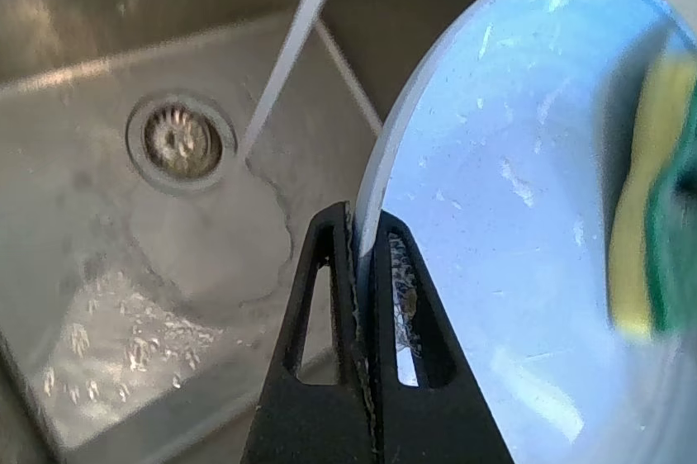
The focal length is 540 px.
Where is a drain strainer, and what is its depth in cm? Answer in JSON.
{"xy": [178, 131], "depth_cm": 54.5}
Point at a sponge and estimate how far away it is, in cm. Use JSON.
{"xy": [681, 258], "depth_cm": 19.2}
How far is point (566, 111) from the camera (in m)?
0.181
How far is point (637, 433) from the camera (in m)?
0.196
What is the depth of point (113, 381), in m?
0.465
